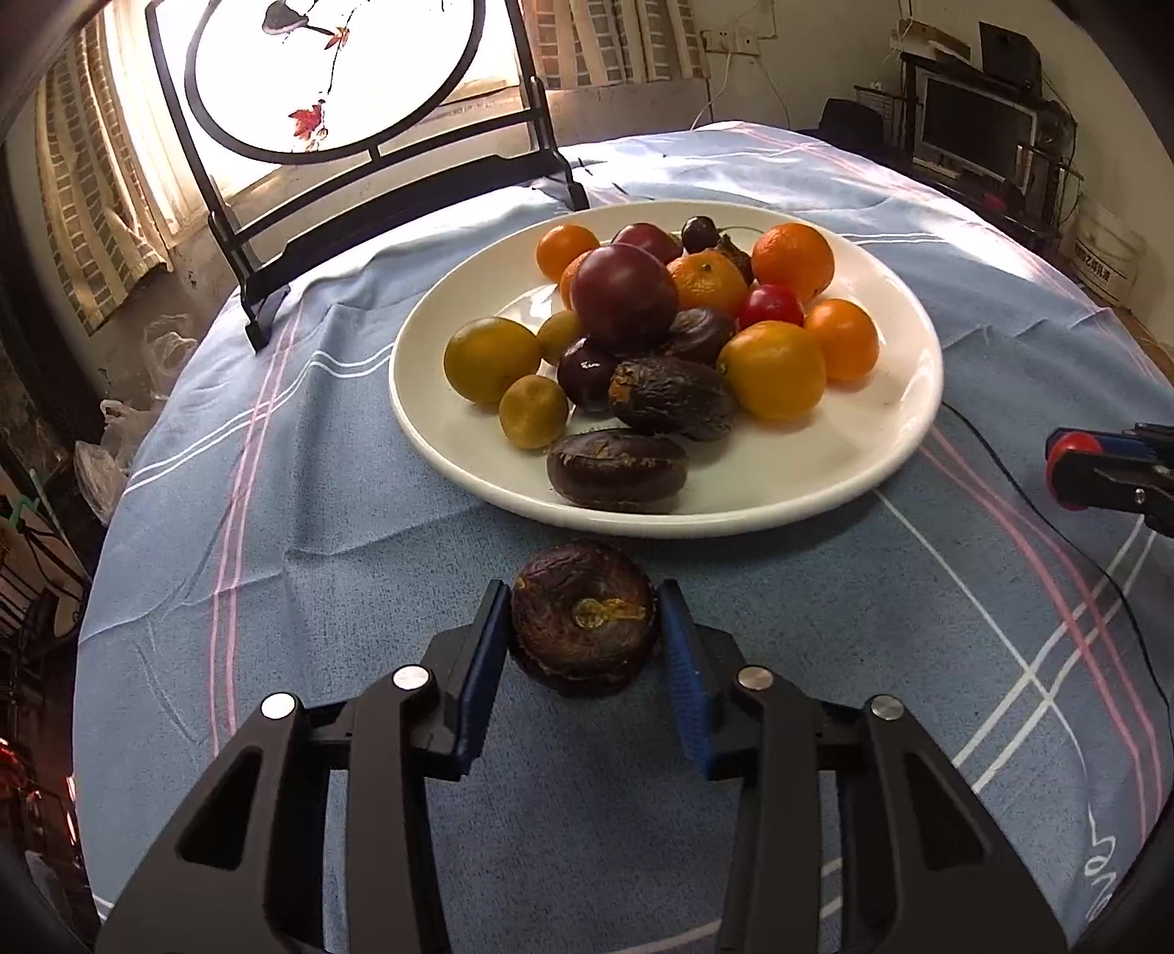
Query: With equal real widths, which would appear wider in the image: the red tomato at (768, 303) or the dark wrinkled fruit at (585, 604)?
1. the dark wrinkled fruit
2. the red tomato
Result: 1.
Query: If this photo were turned upside down, would the red tomato at (768, 303) show up to the left or right of the dark wrinkled fruit at (585, 604)?
1. right
2. left
Result: 2.
Query: Which way must the camera pan, left or right, for the red tomato at (768, 303) to leave the frame without ever passing the middle?
1. right
2. left
Result: 2.
Query: A helper must lay a rope straight from the camera to one object. Which requires the longest rope, the dark wrinkled fruit at (585, 604) or the red tomato at (768, 303)?
1. the dark wrinkled fruit
2. the red tomato
Result: 2.
